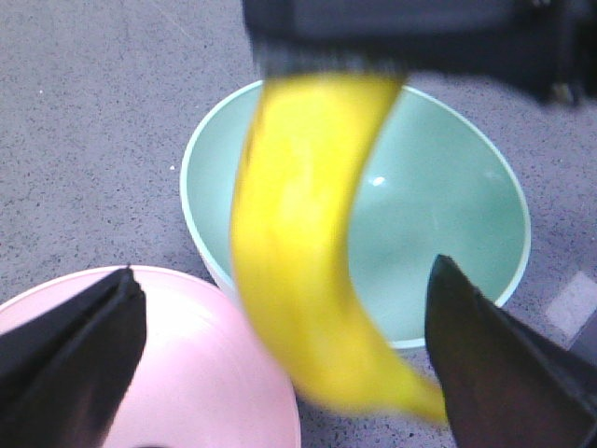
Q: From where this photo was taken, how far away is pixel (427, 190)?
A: 330 mm
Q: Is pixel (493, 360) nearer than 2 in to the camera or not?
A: no
